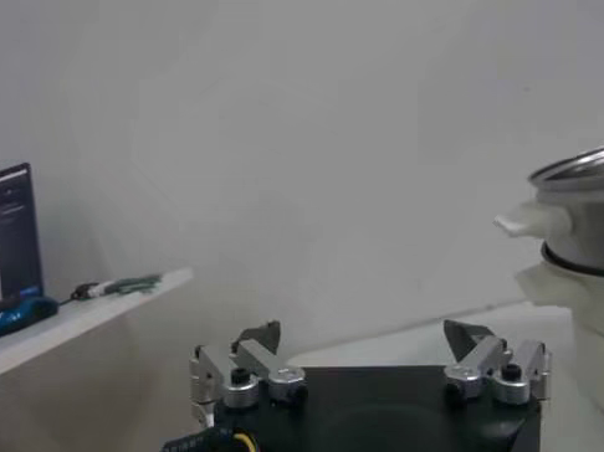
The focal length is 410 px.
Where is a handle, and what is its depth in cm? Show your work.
Location: (541, 221)
Edges: (498, 217), (571, 223)
Size in the image = sqrt((571 - 498)^2 + (223 - 217)^2) = 73 px
Physical size ≈ 6.1 cm
Depth = focal length * physical size / size in the image = 410 * 6.1 / 73 = 34.3 cm
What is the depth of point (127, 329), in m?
0.82
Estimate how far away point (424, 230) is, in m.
0.68
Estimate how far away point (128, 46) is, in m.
0.72
